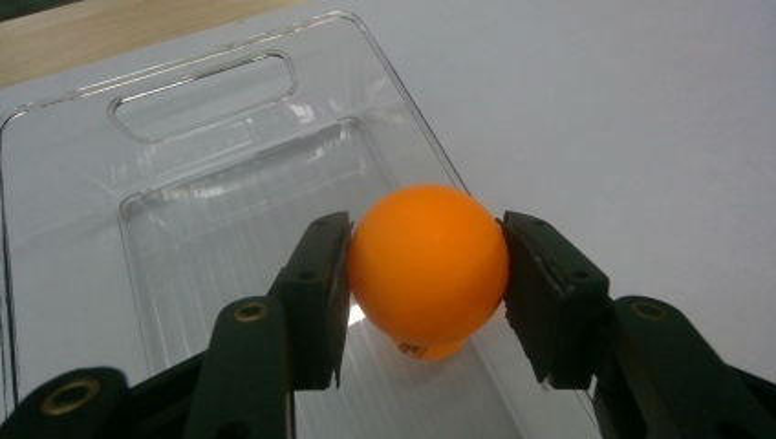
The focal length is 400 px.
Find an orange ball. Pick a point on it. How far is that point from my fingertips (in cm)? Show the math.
Where the fingertips would meet: pixel (422, 245), depth: about 11.4 cm
Orange ball: pixel (427, 255), depth: about 8.4 cm
Forward = object depth - fingertip depth = 8.4 - 11.4 = -3.0 cm
Right of the fingertips: about -0.1 cm
Down from the fingertips: about 0.0 cm
Total distance = sqrt(forward^2 + right^2 + down^2) = sqrt((-3.0)^2 + (-0.1)^2 + 0.0^2) = 3.0 cm
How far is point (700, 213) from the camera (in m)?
0.233
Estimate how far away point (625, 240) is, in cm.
22.5
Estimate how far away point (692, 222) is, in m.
0.230
